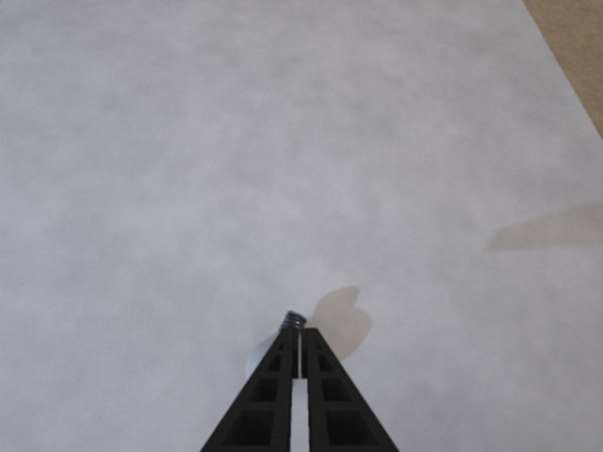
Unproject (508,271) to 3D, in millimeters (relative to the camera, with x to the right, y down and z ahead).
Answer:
(157, 35, 240)

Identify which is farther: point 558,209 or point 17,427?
point 558,209

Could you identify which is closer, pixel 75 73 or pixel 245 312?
pixel 245 312

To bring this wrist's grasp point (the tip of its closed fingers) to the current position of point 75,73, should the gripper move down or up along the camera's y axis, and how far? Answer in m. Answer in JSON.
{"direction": "up", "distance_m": 0.179}

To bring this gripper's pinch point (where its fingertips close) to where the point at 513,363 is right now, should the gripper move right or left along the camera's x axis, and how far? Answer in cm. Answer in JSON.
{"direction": "right", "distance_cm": 14.1}

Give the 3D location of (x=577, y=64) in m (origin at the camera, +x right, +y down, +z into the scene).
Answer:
(1.463, -0.858, 1.677)

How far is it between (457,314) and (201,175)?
0.698 feet

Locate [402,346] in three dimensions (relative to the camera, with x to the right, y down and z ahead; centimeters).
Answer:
(6.6, 7.8, 20.5)

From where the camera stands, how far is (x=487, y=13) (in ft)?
1.37

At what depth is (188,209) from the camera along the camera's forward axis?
229 mm

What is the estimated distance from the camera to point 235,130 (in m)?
0.27

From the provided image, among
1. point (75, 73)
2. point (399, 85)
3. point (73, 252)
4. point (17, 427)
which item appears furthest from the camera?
point (399, 85)

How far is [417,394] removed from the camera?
0.19 m

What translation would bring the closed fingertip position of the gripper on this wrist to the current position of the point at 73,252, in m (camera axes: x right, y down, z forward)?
(-0.147, -0.029, 0.078)

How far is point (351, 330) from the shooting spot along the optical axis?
0.20m

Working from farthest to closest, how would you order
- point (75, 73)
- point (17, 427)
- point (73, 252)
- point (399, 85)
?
point (399, 85) > point (75, 73) > point (73, 252) > point (17, 427)

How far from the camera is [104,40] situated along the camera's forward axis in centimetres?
29.9

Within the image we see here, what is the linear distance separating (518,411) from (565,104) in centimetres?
33.1

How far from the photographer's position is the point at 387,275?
226mm

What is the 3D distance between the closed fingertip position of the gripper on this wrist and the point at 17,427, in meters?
0.16

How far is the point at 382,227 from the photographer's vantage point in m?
0.24

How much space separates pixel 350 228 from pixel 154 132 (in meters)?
0.18

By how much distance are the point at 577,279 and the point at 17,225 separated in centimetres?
40.5

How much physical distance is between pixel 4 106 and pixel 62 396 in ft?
0.75

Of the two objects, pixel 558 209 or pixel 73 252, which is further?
pixel 558 209

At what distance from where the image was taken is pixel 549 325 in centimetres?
22.5

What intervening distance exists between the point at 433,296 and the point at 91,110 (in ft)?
1.00
